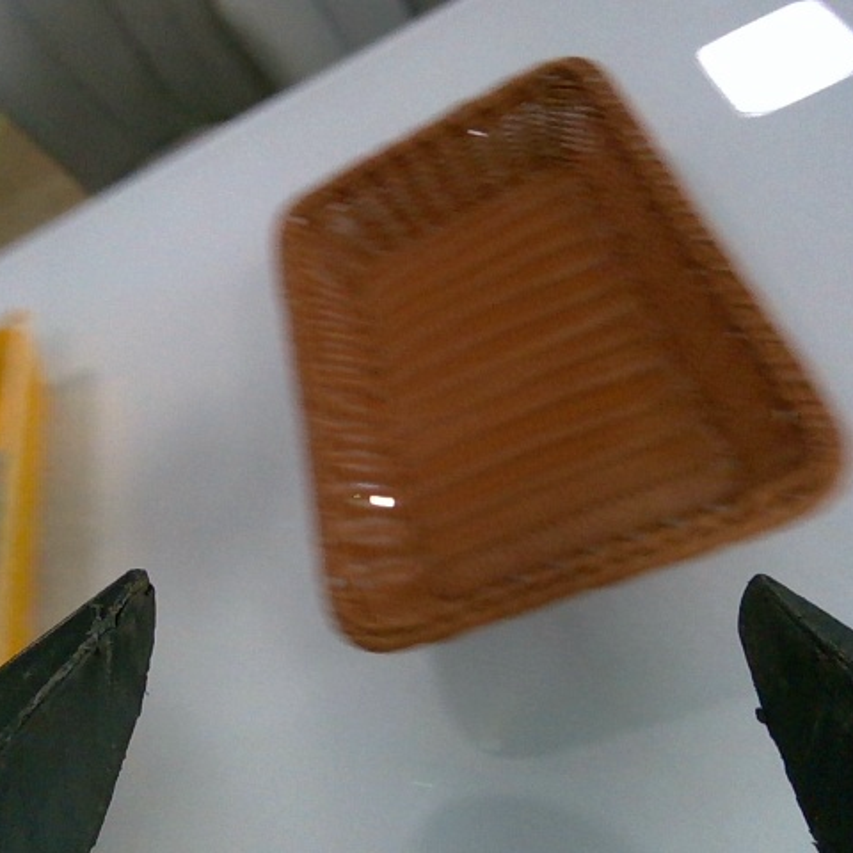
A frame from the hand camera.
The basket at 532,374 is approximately 0.232 m in width.
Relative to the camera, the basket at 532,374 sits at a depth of 0.421 m.
